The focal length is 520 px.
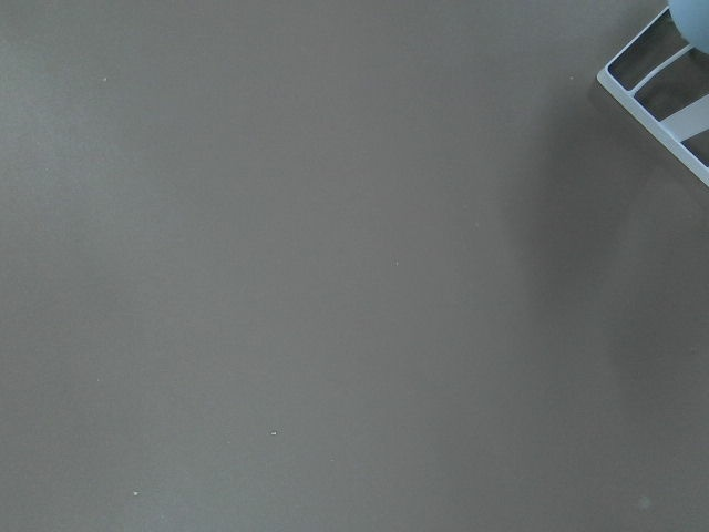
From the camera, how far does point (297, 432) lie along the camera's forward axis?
372mm

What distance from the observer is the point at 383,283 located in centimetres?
37.6

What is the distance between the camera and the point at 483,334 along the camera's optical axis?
372mm

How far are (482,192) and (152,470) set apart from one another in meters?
0.314

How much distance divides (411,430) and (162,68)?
0.327 meters

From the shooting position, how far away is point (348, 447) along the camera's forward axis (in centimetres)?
37.0

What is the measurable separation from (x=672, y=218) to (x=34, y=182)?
1.553 feet

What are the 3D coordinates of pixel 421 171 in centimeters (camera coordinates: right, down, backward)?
(4.9, -7.2, -37.9)

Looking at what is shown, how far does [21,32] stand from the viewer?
39.5 cm

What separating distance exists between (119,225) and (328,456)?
0.753 feet

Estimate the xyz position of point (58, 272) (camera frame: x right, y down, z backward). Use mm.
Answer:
(-222, 2, -384)

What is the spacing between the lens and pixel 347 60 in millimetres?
385

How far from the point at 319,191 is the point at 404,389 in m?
0.157

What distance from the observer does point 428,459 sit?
368 millimetres

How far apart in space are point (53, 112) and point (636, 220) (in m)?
0.442

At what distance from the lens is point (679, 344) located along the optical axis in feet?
1.206

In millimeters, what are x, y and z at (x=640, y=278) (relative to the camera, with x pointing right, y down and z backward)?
(206, 7, -371)

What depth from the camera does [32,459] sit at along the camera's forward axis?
14.86 inches
